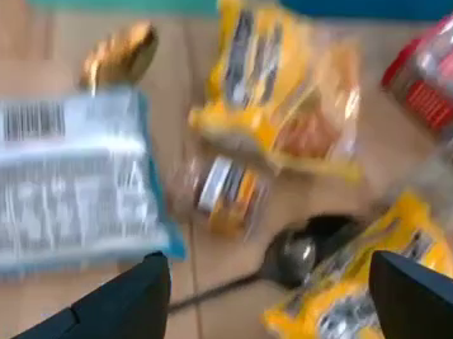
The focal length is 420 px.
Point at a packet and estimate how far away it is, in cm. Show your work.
Position in the image: (278, 112)
Endpoints: (213, 68), (358, 103)
Size in pixels = √((358 - 213)² + (103 - 68)²) = 149 px
Real size ≈ 9.9 cm
Distance = focal length × real size / size in pixels = 420 × 9.9 / 149 = 27.9 cm
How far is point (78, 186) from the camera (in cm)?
21.3
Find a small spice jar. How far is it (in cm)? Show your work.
Position in the image: (220, 187)
Endpoints: (173, 176), (258, 209)
Size in pixels = √((258 - 173)² + (209 - 176)²) = 91 px
Real size ≈ 5.3 cm
Distance = focal length × real size / size in pixels = 420 × 5.3 / 91 = 24.5 cm
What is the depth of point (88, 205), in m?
0.21
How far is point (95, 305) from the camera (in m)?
0.07
